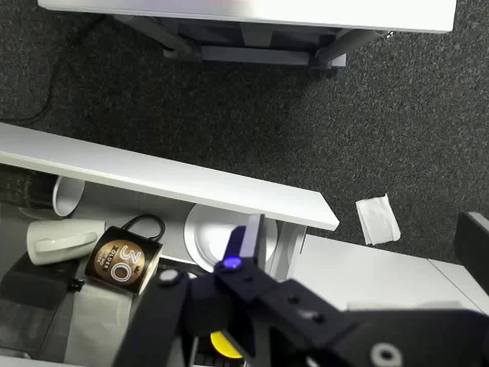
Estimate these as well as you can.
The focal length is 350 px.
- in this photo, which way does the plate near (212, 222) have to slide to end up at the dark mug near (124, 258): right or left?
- left
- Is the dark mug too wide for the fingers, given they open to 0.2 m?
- no
